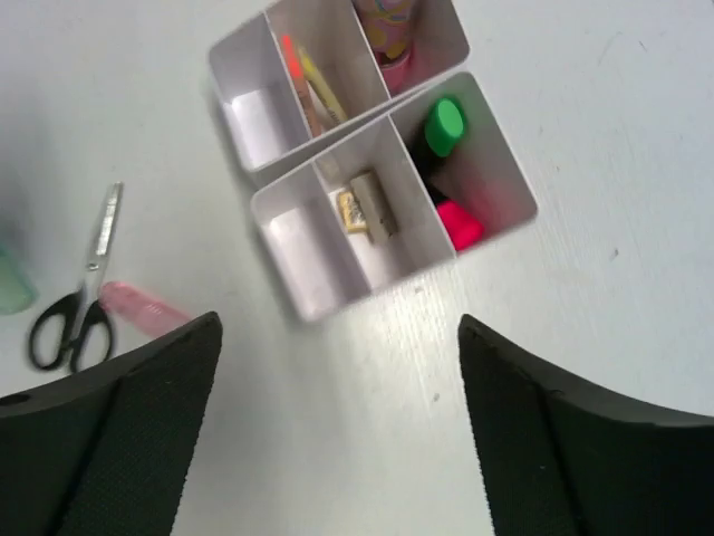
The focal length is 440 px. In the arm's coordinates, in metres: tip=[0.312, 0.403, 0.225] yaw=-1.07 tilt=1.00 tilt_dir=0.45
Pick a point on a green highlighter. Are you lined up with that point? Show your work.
Green highlighter: at (18, 295)
Where the gripper would land if it went straight down: (330, 324)
Gap right in the image ≈ -0.242 m
Gap up in the image ≈ 0.020 m
Image right, in the arm's axes = (cos(yaw), sin(yaw)) = (cos(-1.07), sin(-1.07)) = (0.480, -0.877)
Image up, in the arm's axes = (-sin(yaw), cos(yaw)) = (0.877, 0.480)
Move = gap right * image right + gap up * image up = -0.242 * (0.480, -0.877) + 0.020 * (0.877, 0.480) = (-0.099, 0.222) m
Target = tip + move = (0.312, 0.403) + (-0.099, 0.222) = (0.213, 0.625) m
Length of the move = sqrt((-0.099)^2 + 0.222^2) = 0.243 m
Lined up (within 0.02 m)? 0.243 >= 0.02, so no
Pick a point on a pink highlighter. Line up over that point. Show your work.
Pink highlighter: at (147, 313)
Where the gripper would land if it went straight down: (330, 324)
Gap right in the image ≈ -0.142 m
Gap up in the image ≈ 0.007 m
Image right, in the arm's axes = (cos(yaw), sin(yaw)) = (cos(-1.07), sin(-1.07)) = (0.480, -0.877)
Image up, in the arm's axes = (-sin(yaw), cos(yaw)) = (0.877, 0.480)
Move = gap right * image right + gap up * image up = -0.142 * (0.480, -0.877) + 0.007 * (0.877, 0.480) = (-0.062, 0.128) m
Target = tip + move = (0.312, 0.403) + (-0.062, 0.128) = (0.250, 0.531) m
Length of the move = sqrt((-0.062)^2 + 0.128^2) = 0.142 m
Lined up to begin with (within 0.02 m)? 0.142 >= 0.02, so no
